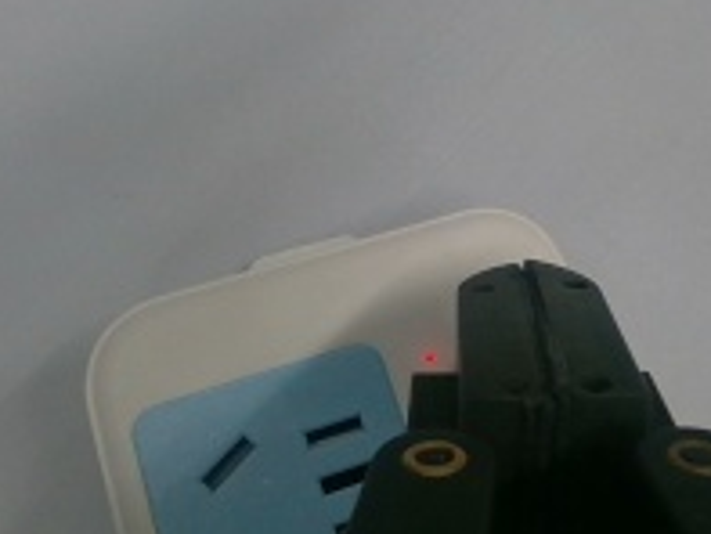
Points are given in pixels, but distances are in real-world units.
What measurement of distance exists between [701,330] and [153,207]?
104 millimetres

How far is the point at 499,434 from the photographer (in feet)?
0.25

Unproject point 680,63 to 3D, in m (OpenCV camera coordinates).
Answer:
(0.069, -0.044, 0.160)

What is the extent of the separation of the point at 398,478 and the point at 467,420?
0.01 m

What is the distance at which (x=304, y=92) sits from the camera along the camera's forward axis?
6.07 inches

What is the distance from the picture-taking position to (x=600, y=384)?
7.7cm

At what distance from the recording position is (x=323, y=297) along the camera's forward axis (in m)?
0.11

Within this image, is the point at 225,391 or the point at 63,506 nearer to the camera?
the point at 225,391

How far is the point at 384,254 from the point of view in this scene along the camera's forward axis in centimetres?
11.4

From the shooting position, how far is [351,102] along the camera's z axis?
0.505 feet

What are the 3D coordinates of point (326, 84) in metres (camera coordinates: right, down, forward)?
(-0.005, -0.035, 0.155)

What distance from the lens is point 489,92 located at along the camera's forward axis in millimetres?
156

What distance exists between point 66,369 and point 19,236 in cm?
2.5

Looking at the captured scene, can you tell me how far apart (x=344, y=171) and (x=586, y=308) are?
0.07 m

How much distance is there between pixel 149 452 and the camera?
0.10 meters

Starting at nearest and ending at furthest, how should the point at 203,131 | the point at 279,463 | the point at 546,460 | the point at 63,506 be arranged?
1. the point at 546,460
2. the point at 279,463
3. the point at 63,506
4. the point at 203,131

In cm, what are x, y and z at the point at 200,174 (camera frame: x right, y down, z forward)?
(-2.8, -1.7, 14.8)

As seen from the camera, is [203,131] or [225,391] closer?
[225,391]

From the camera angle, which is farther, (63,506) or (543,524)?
(63,506)

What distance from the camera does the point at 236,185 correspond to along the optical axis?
14.8cm

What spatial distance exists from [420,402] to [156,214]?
70 mm

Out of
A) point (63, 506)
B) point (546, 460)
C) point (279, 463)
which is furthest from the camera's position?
point (63, 506)
